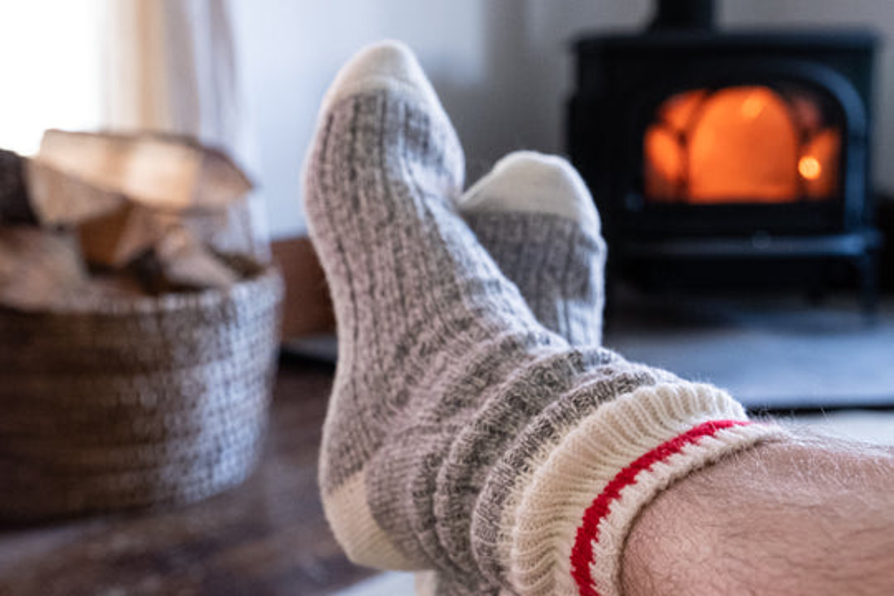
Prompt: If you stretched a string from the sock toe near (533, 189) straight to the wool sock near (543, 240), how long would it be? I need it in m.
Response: About 0.032 m apart.

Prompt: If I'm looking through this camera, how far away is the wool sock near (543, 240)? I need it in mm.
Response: 883 mm or so.

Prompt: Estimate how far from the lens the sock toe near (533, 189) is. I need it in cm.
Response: I'd say 89.0 cm.

